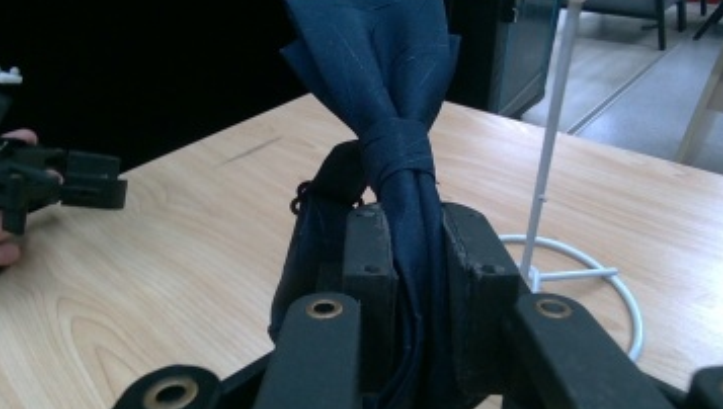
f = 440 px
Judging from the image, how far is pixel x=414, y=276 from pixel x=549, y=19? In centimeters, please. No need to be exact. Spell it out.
one hundred ninety-six centimetres

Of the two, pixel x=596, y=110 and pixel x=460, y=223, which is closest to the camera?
pixel x=460, y=223

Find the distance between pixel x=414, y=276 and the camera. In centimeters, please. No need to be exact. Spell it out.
nine centimetres

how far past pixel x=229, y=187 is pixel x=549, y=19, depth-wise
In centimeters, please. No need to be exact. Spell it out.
one hundred thirty centimetres

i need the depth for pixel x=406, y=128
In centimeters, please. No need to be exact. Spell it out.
ten centimetres

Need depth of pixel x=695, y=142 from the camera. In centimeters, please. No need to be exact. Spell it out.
one hundred twenty-nine centimetres

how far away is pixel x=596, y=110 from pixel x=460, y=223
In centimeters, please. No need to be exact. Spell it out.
two hundred nineteen centimetres

